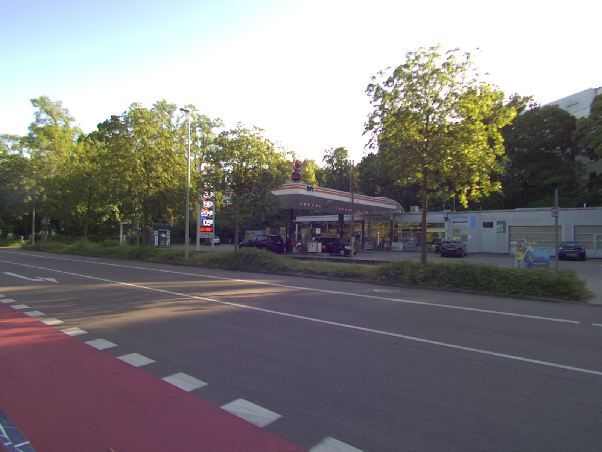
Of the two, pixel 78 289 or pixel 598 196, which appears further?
pixel 598 196

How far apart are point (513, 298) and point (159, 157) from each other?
22479 millimetres

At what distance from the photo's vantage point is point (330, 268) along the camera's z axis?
1583cm

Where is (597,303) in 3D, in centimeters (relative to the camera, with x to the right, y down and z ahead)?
(724, 184, 942)

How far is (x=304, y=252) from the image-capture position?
3177cm

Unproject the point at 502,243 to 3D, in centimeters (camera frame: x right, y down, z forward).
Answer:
(1891, 164, 3598)

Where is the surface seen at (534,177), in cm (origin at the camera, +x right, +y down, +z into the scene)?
(3071, -616, 5048)

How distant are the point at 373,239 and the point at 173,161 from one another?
85.2ft

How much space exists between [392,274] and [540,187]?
4647 cm

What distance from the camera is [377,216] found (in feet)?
145

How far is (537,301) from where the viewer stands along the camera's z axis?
9.62 m

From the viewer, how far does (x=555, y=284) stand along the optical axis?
1030cm

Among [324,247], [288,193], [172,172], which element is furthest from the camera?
[324,247]

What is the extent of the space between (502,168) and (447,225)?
28902 millimetres

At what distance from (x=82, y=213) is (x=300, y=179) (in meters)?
20.5

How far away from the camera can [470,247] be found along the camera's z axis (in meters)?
37.7

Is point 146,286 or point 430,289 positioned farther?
point 430,289

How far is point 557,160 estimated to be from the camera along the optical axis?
162ft

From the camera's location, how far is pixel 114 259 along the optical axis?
2559 centimetres

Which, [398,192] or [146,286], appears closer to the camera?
[146,286]

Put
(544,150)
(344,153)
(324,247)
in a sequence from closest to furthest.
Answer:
(324,247) → (544,150) → (344,153)

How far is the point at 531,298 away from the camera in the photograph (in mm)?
10149

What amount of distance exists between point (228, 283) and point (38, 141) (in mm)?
49755
